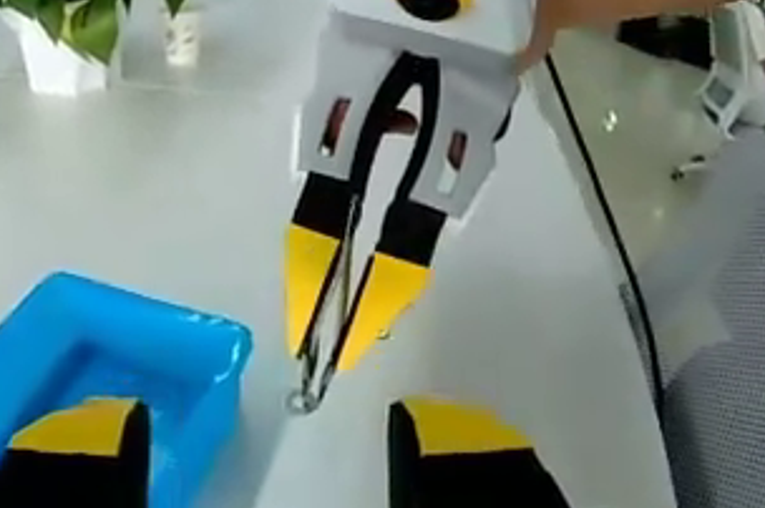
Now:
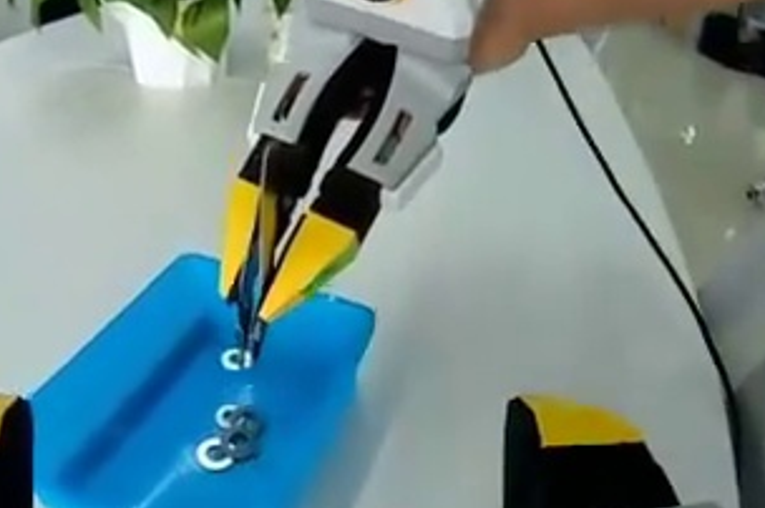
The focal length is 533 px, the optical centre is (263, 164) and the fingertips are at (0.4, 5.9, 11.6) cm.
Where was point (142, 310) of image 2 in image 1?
[9, 335]
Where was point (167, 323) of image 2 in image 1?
[41, 347]
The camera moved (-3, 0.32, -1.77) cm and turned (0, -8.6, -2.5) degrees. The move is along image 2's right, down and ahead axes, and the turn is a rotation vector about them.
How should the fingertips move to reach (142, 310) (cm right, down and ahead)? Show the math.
Same point in image 1: (9, 335)
Lens distortion: too large to triangulate
Depth ≈ 27.6 cm
Right of the camera ≈ -6.6 cm
Down from the camera ≈ 7.9 cm
From the fingertips = (right, down, depth) − fingertips = (-6.6, 7.9, 27.6) − (0.4, 5.9, 11.6) = (-7.0, 2.0, 16.0) cm
Between the fingers? no
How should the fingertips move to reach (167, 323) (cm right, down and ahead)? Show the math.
Same point in image 1: (41, 347)
Lens distortion: too large to triangulate
Depth ≈ 29.7 cm
Right of the camera ≈ -5.6 cm
Down from the camera ≈ 9.3 cm
From the fingertips = (right, down, depth) − fingertips = (-5.6, 9.3, 29.7) − (0.4, 5.9, 11.6) = (-6.0, 3.4, 18.1) cm
Between the fingers? no
